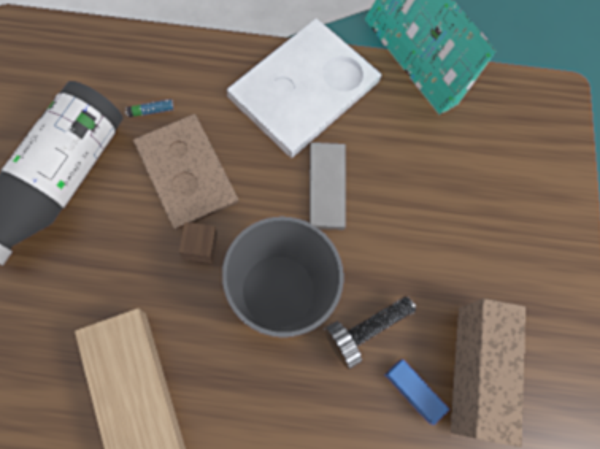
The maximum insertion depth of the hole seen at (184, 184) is 0.5 cm.
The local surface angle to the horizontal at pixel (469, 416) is 90°.
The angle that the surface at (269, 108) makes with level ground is 0°.
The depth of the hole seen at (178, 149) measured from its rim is 0.4 cm.
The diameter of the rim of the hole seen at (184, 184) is 2.5 cm.
